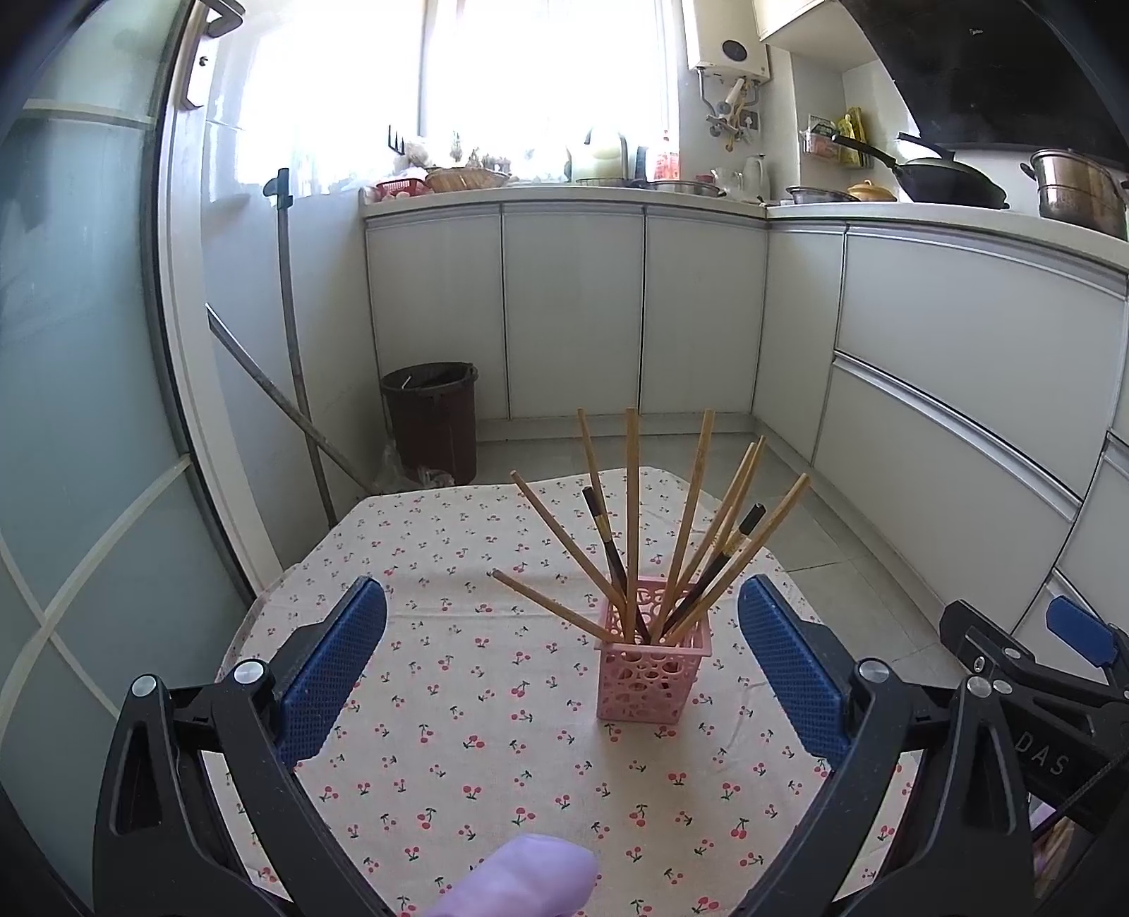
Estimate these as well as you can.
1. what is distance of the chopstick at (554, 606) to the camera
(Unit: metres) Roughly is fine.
0.22
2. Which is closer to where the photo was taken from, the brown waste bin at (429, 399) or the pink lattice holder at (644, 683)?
pink lattice holder
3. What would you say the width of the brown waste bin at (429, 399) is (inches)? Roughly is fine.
9
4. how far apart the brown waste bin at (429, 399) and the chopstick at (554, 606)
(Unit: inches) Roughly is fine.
34
